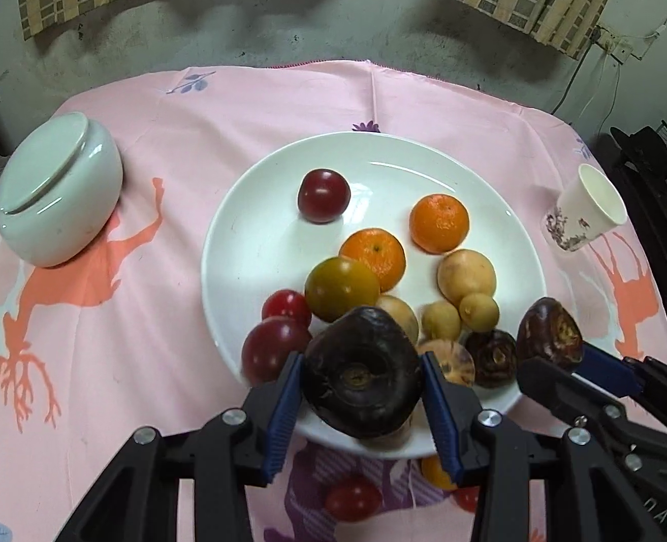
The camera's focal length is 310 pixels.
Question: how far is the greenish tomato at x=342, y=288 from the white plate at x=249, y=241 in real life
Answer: Somewhere around 8.9 centimetres.

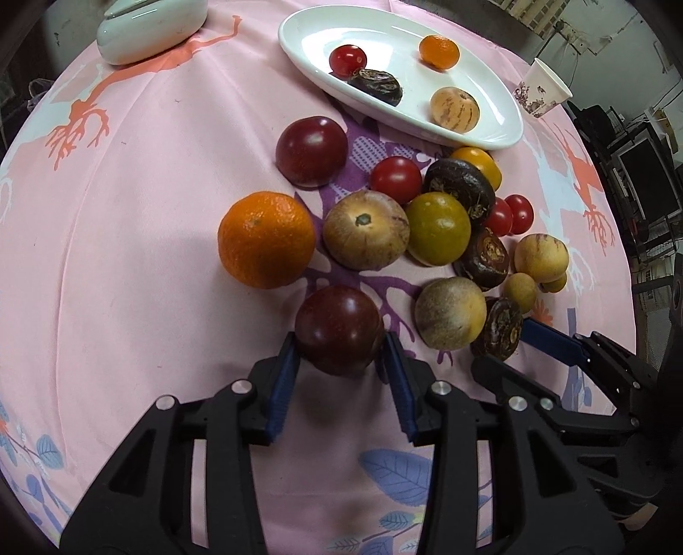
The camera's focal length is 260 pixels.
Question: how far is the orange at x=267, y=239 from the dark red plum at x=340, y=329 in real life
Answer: Somewhere around 4.6 centimetres.

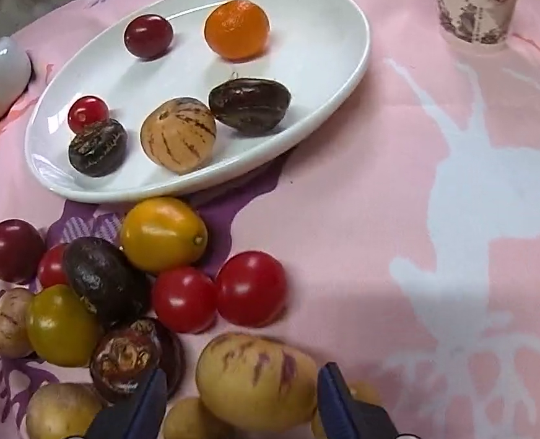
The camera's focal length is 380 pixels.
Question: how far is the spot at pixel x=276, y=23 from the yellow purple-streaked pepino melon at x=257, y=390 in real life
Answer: Somewhere around 27.5 centimetres.

